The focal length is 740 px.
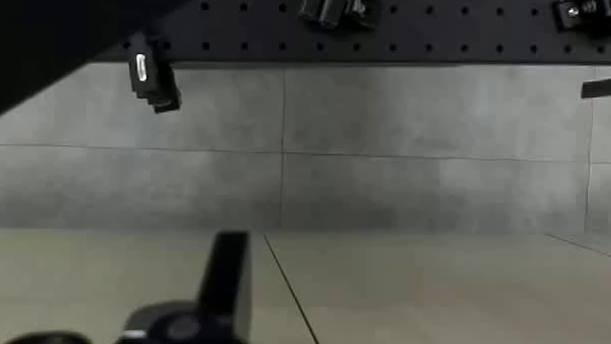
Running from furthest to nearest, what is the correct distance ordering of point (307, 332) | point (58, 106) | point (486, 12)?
1. point (58, 106)
2. point (486, 12)
3. point (307, 332)

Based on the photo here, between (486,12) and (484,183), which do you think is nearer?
(486,12)

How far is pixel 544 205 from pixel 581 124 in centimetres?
17.8

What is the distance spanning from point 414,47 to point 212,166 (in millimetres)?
792

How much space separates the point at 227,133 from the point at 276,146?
96 mm

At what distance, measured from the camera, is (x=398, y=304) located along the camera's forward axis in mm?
661

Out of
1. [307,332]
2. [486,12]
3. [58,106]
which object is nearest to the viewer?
[307,332]

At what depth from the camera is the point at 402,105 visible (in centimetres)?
142.9

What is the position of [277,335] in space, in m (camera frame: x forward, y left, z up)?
(0.572, 0.022, -0.128)

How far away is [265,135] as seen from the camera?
1400 millimetres

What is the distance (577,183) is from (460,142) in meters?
0.263

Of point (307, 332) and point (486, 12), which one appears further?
point (486, 12)

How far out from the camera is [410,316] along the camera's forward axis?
629mm

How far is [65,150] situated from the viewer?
135.5 centimetres

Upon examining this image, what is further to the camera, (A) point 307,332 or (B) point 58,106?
(B) point 58,106

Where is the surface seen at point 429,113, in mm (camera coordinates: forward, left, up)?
(1437, -243, 114)

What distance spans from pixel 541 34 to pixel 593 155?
2.957 ft

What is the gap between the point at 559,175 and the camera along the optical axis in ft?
4.861

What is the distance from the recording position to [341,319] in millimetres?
618

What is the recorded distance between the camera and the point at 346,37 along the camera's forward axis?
0.648m

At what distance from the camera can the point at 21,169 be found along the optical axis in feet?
4.419

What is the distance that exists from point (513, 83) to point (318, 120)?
396 mm

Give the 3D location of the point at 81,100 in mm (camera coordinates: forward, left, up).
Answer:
(1352, 408, 130)
